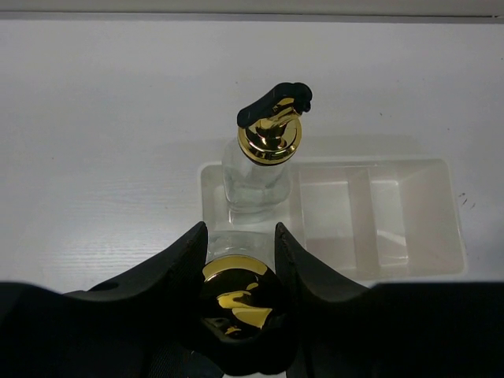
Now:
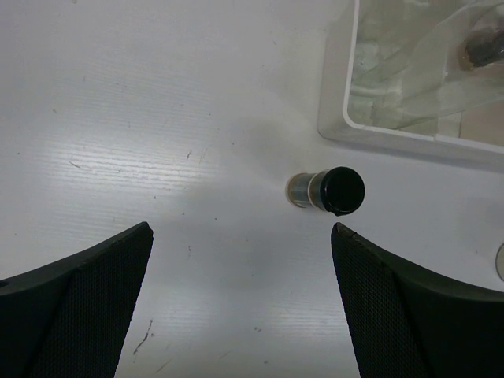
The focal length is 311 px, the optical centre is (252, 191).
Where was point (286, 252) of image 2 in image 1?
out of view
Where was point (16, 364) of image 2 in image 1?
on the gripper
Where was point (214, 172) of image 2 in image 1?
hidden
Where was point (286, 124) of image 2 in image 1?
hidden
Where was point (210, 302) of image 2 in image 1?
out of view
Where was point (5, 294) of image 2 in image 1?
on the gripper
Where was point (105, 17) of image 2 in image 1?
[22, 222]
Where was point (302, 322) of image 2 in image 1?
out of view
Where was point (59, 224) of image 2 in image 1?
out of view
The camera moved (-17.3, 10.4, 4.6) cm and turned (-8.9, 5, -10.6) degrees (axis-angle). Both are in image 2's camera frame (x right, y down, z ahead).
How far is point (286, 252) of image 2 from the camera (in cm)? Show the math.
Match in image 1: out of view, so can't triangulate
Depth by eye ≈ 35.7 cm
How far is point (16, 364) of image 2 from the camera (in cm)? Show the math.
Match in image 1: it moves with the camera, so can't triangulate
Depth by eye ≈ 6.9 cm
